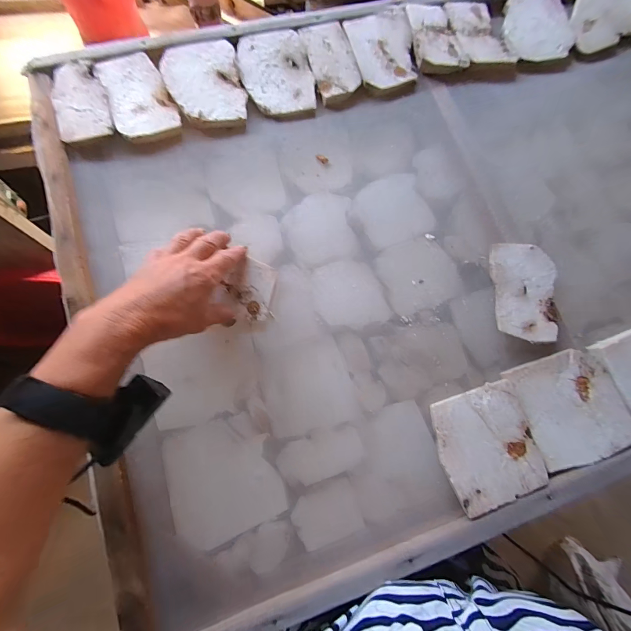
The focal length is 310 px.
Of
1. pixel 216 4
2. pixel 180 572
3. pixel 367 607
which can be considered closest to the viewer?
pixel 367 607

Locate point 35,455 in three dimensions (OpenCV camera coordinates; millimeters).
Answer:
(-173, 86, 190)

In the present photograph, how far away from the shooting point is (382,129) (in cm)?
43.9

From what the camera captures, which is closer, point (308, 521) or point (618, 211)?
point (308, 521)

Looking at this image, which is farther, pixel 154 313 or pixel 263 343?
pixel 263 343

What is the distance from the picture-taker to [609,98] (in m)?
0.475

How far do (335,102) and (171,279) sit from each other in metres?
0.343

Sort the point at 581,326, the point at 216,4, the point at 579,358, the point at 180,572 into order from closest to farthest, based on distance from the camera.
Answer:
the point at 180,572 < the point at 579,358 < the point at 581,326 < the point at 216,4

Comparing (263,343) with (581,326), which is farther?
(581,326)

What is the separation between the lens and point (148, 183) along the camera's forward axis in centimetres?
39.3

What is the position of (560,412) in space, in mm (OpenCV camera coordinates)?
(262, 104, 325)

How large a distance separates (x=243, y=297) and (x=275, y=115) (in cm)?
25.8

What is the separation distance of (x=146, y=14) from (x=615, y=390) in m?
1.350

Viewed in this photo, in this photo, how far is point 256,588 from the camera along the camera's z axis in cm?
29.9

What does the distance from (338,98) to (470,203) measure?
8.97 inches

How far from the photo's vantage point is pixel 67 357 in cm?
21.1

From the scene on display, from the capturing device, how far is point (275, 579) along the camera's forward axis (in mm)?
304

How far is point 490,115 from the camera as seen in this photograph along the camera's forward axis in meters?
0.447

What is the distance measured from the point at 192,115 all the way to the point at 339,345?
34.3 cm

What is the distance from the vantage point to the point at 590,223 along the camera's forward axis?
454mm

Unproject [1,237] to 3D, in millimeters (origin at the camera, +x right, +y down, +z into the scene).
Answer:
(-686, -170, 681)

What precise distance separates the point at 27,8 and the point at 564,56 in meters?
1.171

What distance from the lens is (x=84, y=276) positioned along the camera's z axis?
0.326 m
